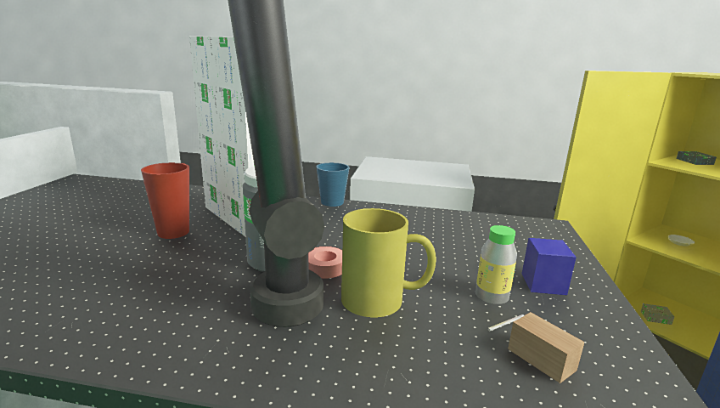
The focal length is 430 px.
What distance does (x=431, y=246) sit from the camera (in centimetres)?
50.4

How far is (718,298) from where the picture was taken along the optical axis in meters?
1.606

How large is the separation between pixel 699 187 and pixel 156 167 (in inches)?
72.42

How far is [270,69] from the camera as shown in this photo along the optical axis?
395mm

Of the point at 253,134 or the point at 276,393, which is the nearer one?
the point at 276,393

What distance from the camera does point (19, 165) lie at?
85.8 cm

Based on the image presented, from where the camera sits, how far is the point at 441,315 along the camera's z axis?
515 mm

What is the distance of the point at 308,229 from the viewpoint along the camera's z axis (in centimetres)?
45.6

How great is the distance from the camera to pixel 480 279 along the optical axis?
0.549 m

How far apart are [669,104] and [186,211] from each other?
1528 millimetres

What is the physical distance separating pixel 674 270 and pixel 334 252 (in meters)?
1.707

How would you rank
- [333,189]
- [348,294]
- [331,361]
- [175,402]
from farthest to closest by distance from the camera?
[333,189] → [348,294] → [331,361] → [175,402]

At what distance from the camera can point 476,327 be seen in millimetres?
496

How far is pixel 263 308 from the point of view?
476 mm

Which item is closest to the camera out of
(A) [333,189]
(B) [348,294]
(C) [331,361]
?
(C) [331,361]

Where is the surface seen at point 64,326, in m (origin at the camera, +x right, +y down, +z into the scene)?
(-0.327, 0.135, 0.470)

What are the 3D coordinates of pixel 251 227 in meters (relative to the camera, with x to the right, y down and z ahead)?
(-0.146, 0.031, 0.574)

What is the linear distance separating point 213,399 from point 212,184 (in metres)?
0.458

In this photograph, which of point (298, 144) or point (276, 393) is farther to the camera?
point (298, 144)

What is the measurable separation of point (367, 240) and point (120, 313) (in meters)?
0.302

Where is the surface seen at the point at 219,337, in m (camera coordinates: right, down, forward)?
(-0.153, 0.145, 0.463)

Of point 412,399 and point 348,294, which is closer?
point 412,399

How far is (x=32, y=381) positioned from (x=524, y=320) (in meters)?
0.491
